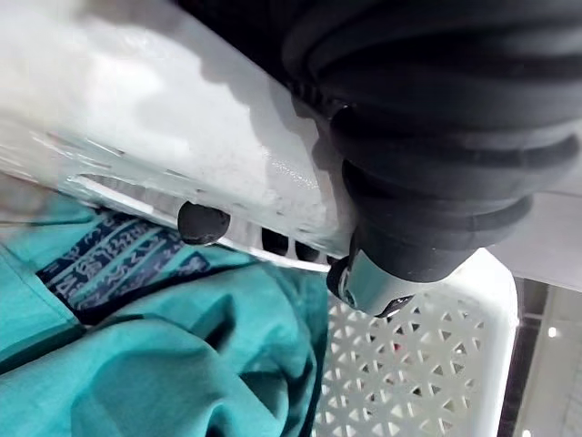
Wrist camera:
- Need depth of the point at (458, 309) from the camera. No need to be exact.
- about 16 cm
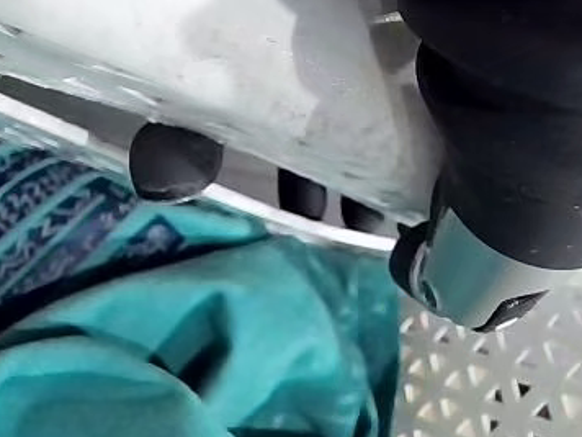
- Need depth of the laundry basket at (136, 9) from the camera. No need to be exact.
- about 6 cm
